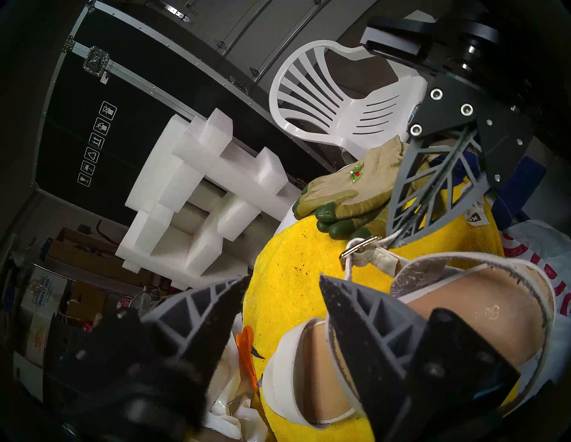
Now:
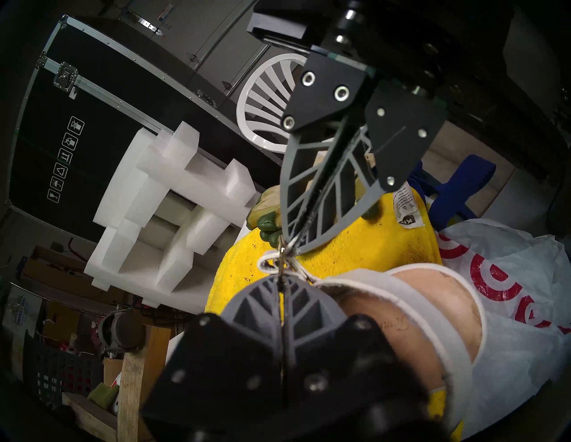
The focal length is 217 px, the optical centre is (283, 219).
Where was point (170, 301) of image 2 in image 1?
[198, 284]
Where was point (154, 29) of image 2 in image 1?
[182, 16]
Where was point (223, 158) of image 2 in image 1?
[254, 145]
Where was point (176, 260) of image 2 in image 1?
[206, 246]
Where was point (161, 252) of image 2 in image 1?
[191, 237]
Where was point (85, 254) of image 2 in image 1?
[113, 237]
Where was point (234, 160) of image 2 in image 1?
[265, 149]
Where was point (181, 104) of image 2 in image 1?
[212, 91]
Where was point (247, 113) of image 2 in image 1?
[279, 100]
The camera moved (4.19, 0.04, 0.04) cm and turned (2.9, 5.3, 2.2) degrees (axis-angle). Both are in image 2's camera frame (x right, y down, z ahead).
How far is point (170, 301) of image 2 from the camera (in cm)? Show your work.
Same point in image 1: (198, 284)
Lens distortion: too large to triangulate
Depth by eye ≈ 102.9 cm
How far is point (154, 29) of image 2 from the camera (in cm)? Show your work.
Same point in image 1: (182, 16)
Lens distortion: too large to triangulate
Depth by eye ≈ 193.0 cm
